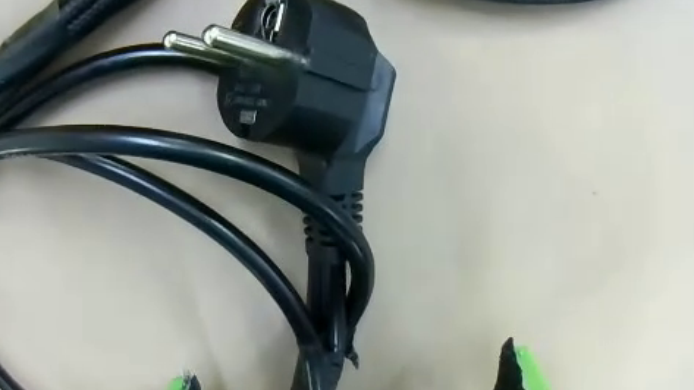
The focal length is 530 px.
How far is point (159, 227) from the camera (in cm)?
15.9
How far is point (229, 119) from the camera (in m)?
0.124
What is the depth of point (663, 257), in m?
0.155
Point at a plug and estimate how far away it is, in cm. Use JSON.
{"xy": [307, 78], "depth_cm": 10.8}
